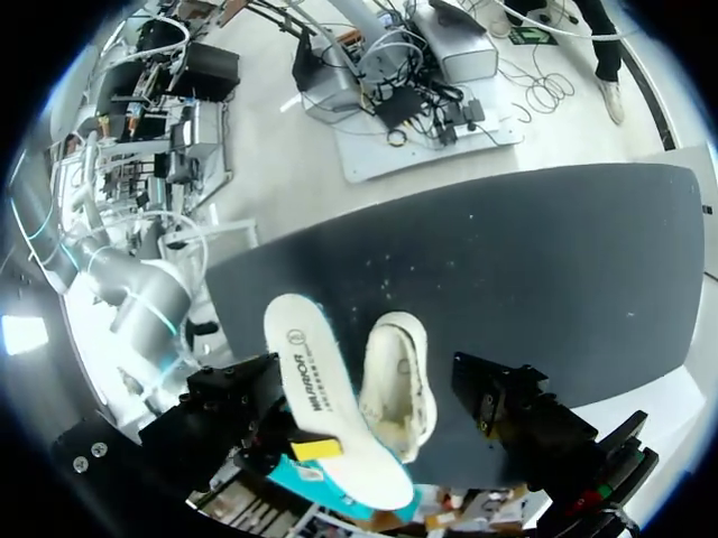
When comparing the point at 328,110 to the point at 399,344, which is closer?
the point at 399,344

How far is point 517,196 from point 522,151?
0.770m

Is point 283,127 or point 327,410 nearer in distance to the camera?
point 327,410

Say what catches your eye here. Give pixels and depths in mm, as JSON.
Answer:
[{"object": "shoe", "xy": [398, 387], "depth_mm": 306}]

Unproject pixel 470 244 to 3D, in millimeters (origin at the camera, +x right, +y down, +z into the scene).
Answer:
(129, -38, 272)

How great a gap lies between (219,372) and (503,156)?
1044mm

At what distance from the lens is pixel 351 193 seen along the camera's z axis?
1075 millimetres

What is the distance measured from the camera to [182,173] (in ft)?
4.819

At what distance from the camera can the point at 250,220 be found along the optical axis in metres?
1.405

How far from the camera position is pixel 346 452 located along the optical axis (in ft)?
0.526

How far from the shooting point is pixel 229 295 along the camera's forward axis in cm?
53.3

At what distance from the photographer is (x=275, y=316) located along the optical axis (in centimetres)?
16.2

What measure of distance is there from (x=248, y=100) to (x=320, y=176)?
3.253 feet

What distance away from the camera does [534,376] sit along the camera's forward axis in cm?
5.8

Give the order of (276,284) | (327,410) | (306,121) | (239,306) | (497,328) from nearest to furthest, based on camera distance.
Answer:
1. (327,410)
2. (497,328)
3. (276,284)
4. (239,306)
5. (306,121)

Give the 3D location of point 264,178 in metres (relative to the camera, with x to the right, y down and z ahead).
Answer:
(-0.635, -0.604, 1.298)

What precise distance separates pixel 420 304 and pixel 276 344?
21.1 cm

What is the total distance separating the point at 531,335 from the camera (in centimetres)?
26.0
